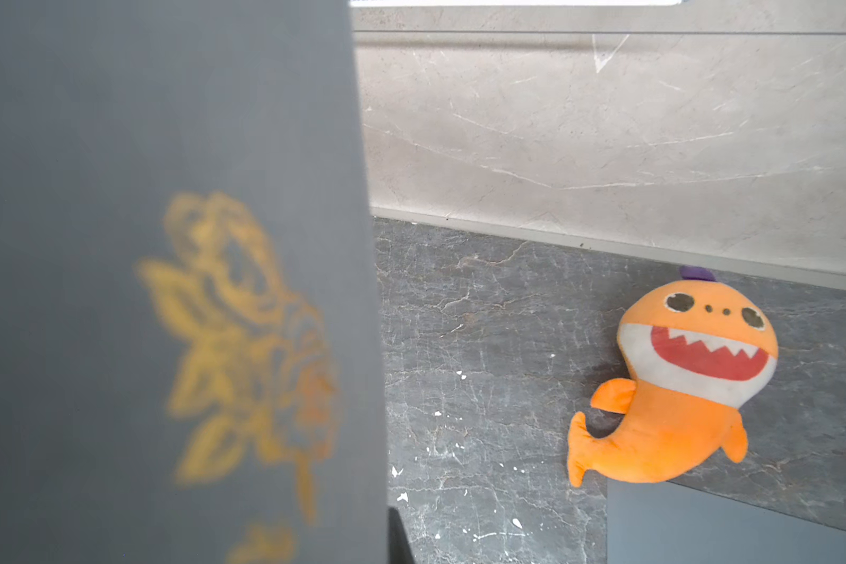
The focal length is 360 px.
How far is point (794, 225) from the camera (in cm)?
41.9
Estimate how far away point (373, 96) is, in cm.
44.7
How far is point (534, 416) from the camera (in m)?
0.390
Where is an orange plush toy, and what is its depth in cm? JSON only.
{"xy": [697, 341], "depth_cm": 32.2}
